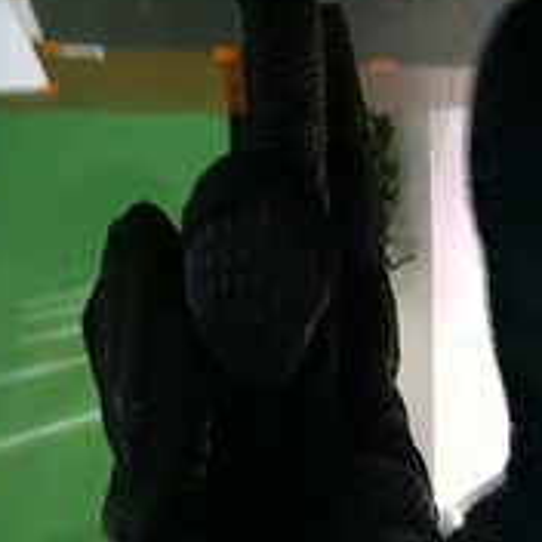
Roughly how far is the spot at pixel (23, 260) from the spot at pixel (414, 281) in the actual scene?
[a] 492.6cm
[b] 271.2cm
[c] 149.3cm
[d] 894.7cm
[b] 271.2cm
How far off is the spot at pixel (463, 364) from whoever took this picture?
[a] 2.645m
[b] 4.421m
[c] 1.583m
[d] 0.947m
[a] 2.645m
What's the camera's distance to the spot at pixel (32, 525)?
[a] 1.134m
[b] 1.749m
[a] 1.134m
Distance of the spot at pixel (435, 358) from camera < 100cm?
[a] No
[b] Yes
[a] No
